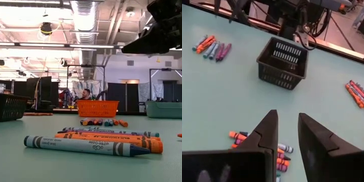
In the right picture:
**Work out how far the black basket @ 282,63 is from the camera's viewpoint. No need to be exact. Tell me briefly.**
47 centimetres from the camera.

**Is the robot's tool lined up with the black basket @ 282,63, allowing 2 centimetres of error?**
no

